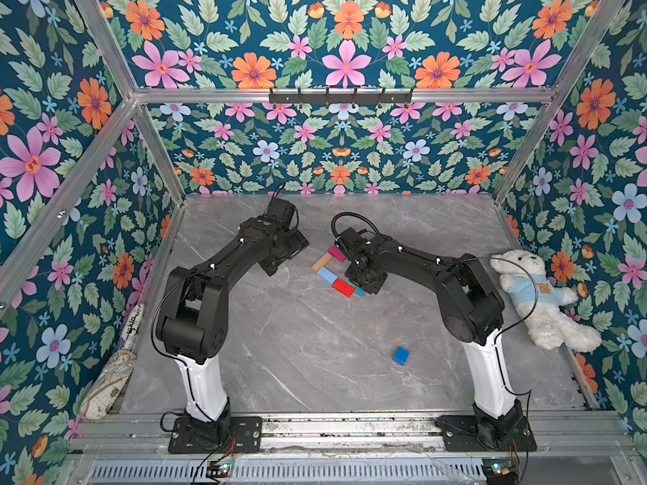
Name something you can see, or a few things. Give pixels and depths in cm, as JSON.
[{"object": "magenta rectangular block", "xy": [334, 250], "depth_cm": 106.2}, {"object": "natural wood block", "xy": [327, 258], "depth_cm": 104.8}, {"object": "rolled patterned cloth", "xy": [103, 396], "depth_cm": 77.9}, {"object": "aluminium front rail", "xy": [588, 433], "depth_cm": 76.4}, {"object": "black hook rail", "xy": [355, 97], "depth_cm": 93.9}, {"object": "blue square block", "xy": [401, 357], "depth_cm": 85.9}]
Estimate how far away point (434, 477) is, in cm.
70.4
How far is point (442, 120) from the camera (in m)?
1.03
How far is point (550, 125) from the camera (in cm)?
100.0
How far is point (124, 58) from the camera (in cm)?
87.9
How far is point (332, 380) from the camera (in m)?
0.84
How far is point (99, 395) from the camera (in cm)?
77.4
